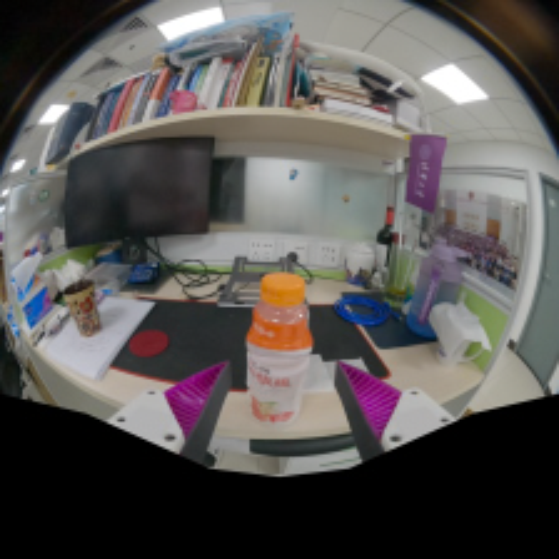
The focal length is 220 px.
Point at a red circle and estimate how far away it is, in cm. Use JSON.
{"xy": [150, 343], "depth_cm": 35.5}
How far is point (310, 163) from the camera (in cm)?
66.5
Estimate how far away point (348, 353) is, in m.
0.38
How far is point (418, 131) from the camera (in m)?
0.47
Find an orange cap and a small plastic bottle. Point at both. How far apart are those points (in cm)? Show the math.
Orange cap: at (283, 288), depth ≈ 18.4 cm
Small plastic bottle: at (280, 338), depth ≈ 18.4 cm
Gap in the image plane ≈ 4.3 cm
Depth gap = 18.4 - 18.4 = 0.0 cm
Straight-line distance = √(gap in the image plane² + depth gap²) = √(4.3² + 0.0²) = 4.3 cm
